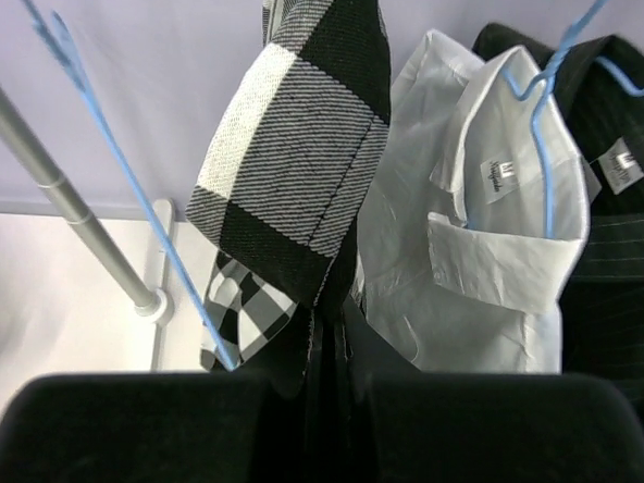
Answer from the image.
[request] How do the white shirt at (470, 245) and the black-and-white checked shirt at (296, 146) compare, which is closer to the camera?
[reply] the black-and-white checked shirt
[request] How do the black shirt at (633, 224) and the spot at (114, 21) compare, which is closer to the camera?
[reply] the black shirt at (633, 224)
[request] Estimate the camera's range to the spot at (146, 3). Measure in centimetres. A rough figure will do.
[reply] 41cm
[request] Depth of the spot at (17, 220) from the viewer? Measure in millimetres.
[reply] 698mm
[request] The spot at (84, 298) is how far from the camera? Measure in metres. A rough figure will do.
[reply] 0.63m
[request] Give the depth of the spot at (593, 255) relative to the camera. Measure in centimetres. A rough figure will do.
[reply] 26cm
